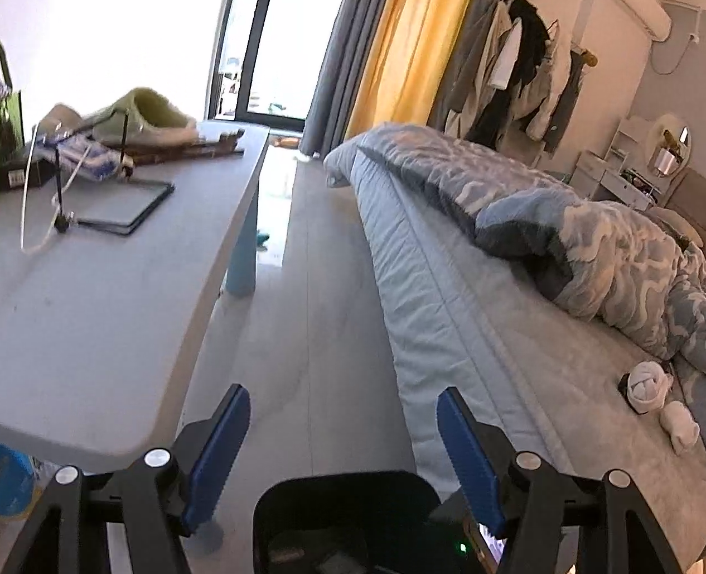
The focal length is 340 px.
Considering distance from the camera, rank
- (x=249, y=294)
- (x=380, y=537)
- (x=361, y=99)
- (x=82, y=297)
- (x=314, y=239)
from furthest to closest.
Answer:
(x=361, y=99)
(x=314, y=239)
(x=249, y=294)
(x=380, y=537)
(x=82, y=297)

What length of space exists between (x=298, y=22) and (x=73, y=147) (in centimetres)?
196.4

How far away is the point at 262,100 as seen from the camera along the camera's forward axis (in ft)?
6.57

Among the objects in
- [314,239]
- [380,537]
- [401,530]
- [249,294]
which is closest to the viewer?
[401,530]

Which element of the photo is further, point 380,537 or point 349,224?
point 349,224

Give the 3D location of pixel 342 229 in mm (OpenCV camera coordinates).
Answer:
(-40, -229, 1346)

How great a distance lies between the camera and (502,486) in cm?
6.8

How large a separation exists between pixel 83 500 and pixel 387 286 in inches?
26.79

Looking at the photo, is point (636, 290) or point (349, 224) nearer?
point (636, 290)

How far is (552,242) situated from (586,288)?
3.42 inches

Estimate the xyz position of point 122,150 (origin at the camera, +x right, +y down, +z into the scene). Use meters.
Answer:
(-0.311, -0.191, 0.363)

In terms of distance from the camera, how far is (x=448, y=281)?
0.52 meters

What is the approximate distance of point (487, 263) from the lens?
498 mm

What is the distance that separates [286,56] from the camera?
5.921 ft

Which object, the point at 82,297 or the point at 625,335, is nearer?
the point at 82,297

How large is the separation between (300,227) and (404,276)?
0.72m

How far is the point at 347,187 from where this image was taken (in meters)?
1.68

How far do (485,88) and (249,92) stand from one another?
1.44 metres

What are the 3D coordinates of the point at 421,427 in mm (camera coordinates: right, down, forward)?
(103, 209, 476)

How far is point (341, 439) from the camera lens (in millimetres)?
671

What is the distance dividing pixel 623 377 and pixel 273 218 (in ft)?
3.97

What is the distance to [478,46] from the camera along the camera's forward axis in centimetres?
136.0

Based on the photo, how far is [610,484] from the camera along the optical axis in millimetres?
61
